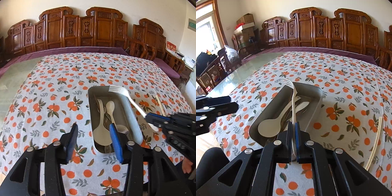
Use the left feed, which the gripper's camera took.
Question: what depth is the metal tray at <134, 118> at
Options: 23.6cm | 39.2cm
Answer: 23.6cm

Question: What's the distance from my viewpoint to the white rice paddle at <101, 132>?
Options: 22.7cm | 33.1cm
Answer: 22.7cm

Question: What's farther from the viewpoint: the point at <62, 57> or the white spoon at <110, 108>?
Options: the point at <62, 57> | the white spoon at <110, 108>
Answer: the point at <62, 57>

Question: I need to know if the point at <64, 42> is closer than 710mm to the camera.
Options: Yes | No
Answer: No

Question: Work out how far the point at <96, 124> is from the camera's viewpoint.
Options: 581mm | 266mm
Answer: 266mm

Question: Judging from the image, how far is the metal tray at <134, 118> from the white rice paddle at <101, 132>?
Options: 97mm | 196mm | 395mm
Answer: 97mm

